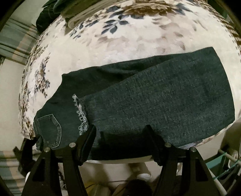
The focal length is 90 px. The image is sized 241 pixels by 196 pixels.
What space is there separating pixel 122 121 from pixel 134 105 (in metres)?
0.027

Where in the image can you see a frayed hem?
(81,114)

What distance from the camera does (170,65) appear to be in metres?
0.103

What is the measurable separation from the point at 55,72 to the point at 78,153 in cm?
26.9

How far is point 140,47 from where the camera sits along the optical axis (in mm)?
135

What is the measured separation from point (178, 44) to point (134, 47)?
7.9 centimetres

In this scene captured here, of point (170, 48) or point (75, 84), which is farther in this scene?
point (75, 84)

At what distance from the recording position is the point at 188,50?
0.334 ft

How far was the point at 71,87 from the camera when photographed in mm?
175

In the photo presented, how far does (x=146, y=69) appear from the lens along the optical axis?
11.6cm

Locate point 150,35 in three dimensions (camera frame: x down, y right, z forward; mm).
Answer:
(-121, 57, 129)

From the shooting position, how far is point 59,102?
18.6cm

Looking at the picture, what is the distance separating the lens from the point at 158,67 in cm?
10.9

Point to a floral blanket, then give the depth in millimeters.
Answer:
(120,37), 152 millimeters

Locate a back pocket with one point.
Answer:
(49, 128)

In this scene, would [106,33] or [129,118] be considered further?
[106,33]

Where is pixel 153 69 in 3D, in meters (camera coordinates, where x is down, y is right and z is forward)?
(-0.042, 0.046, 0.111)

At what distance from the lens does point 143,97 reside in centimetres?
11.2

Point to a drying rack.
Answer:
[226, 169]

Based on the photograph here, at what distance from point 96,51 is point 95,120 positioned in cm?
13.9
